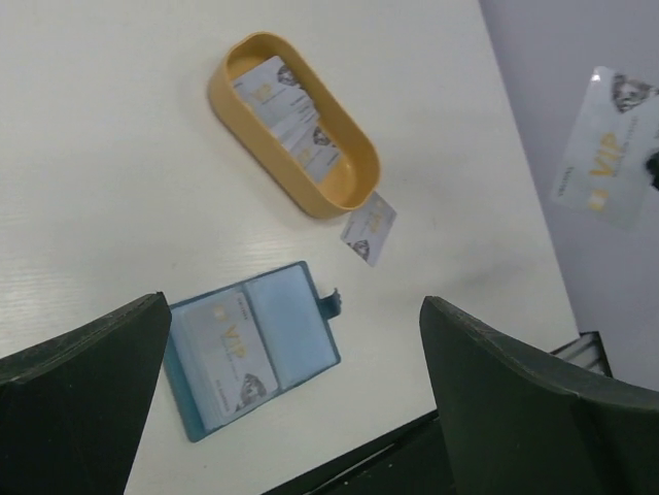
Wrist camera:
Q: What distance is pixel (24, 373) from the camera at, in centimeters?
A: ~7.7 cm
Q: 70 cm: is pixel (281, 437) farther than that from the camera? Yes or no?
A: no
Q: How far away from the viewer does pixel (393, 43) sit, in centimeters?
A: ~62.0 cm
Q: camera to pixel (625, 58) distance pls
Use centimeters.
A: ~68.9 cm
